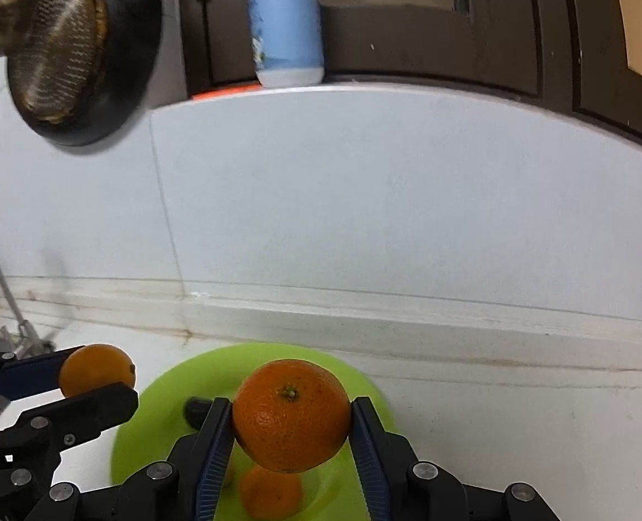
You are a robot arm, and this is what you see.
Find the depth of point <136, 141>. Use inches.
Roughly 11.1in from the viewpoint.
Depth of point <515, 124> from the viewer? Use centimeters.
About 22.8cm from the camera.
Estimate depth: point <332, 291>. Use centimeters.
That's 32.5cm.
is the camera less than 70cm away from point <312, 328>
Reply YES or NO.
YES
